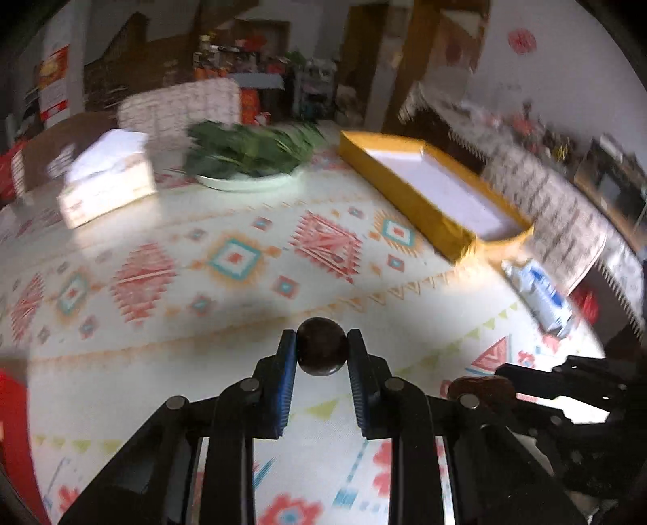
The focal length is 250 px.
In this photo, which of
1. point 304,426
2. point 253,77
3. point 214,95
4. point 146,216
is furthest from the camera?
point 253,77

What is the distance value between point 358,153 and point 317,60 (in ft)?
11.834

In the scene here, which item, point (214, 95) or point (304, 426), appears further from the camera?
point (214, 95)

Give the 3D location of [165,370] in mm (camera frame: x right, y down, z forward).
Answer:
(-105, 65, 133)

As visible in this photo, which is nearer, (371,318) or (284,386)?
(284,386)

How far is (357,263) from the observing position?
0.230 metres

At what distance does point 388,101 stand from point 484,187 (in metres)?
2.491

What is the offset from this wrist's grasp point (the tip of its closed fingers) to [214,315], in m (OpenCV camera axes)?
(-0.079, -0.003, 0.039)

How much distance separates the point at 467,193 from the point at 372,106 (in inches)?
107.18

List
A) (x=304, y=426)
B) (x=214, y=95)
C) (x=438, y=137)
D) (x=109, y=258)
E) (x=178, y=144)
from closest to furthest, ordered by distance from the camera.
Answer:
(x=304, y=426), (x=109, y=258), (x=178, y=144), (x=214, y=95), (x=438, y=137)

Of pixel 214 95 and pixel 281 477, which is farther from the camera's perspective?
pixel 214 95

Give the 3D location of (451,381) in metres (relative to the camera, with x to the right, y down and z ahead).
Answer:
(0.098, 0.083, 0.159)

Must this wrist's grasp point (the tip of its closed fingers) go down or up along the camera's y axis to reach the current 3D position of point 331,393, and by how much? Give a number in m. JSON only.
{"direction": "down", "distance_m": 0.042}

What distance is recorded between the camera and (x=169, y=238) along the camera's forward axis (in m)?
0.216

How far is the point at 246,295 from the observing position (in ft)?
0.614

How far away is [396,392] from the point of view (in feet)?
0.221

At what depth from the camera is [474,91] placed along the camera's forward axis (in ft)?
2.954

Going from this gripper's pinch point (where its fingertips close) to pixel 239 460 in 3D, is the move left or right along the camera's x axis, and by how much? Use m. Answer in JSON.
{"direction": "left", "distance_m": 0.019}

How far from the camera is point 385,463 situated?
0.378 ft

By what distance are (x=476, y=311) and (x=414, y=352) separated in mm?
93

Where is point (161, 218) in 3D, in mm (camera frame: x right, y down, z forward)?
(-182, -62, 235)

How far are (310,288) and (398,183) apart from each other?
185 millimetres

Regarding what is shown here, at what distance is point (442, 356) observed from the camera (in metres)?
0.173

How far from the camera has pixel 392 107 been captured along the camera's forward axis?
2126 mm

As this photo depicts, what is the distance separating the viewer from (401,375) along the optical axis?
0.522 ft

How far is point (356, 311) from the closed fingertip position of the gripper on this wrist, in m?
0.068

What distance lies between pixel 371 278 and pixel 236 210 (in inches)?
6.44
